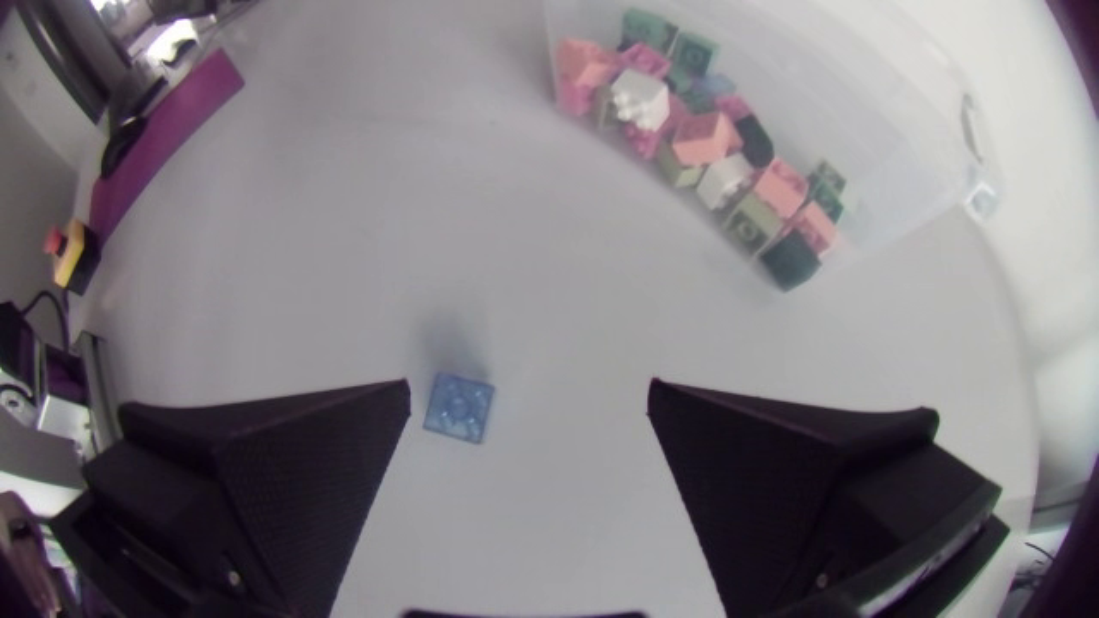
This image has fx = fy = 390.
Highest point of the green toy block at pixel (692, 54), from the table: 12.7 centimeters
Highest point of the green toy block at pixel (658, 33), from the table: 12.5 centimeters
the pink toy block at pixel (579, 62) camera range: 22.9 centimeters
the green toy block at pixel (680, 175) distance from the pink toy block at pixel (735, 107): 8.7 centimeters
